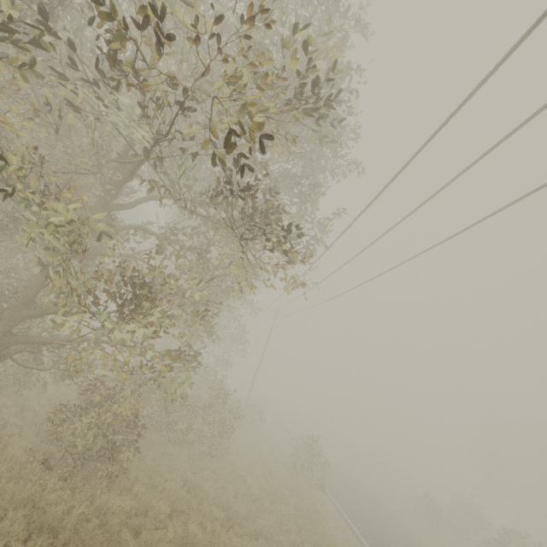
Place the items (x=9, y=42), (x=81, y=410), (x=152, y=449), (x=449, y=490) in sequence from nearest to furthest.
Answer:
(x=9, y=42)
(x=81, y=410)
(x=152, y=449)
(x=449, y=490)

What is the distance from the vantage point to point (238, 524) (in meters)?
10.0

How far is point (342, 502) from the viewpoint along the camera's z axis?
17.7 meters

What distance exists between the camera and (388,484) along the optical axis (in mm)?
31953

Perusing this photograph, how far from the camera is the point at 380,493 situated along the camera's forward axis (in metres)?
26.7

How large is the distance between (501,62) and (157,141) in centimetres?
554

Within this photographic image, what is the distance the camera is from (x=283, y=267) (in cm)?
455

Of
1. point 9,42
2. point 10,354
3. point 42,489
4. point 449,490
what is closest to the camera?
point 9,42

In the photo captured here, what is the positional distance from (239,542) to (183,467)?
374 centimetres

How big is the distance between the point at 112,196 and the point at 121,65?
5011 mm

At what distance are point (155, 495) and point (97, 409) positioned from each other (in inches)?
142

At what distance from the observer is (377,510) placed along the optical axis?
1961cm

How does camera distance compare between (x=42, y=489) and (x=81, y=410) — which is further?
(x=81, y=410)

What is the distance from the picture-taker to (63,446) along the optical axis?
29.5 ft

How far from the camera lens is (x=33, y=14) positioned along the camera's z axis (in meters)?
3.82

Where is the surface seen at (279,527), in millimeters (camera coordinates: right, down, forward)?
(267, 10575, 11375)

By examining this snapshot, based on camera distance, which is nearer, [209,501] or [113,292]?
[113,292]

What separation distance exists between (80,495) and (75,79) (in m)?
9.66

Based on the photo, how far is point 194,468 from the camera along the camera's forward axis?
12234mm

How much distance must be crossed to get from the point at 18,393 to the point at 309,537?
43.0 feet

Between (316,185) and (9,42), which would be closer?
(9,42)

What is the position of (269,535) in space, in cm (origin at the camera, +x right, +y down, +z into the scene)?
(-14, 936, 977)
